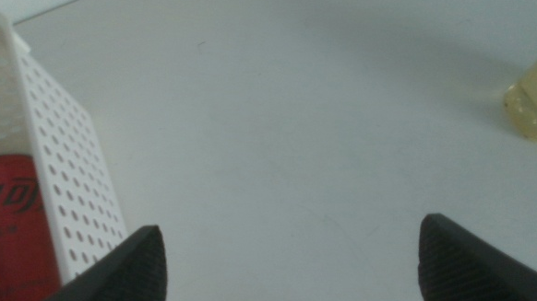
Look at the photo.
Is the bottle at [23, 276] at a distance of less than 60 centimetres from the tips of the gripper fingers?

yes

